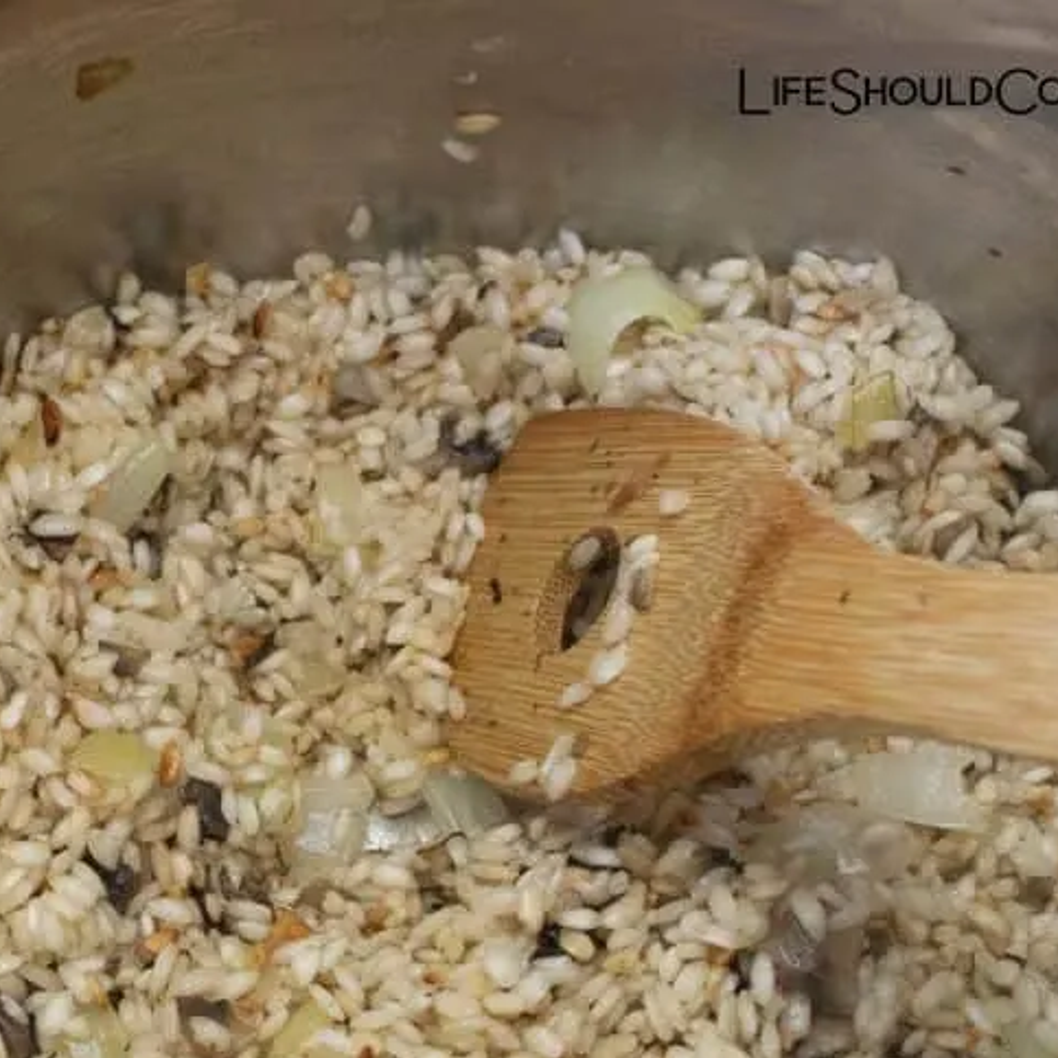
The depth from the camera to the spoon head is fifteen inches.
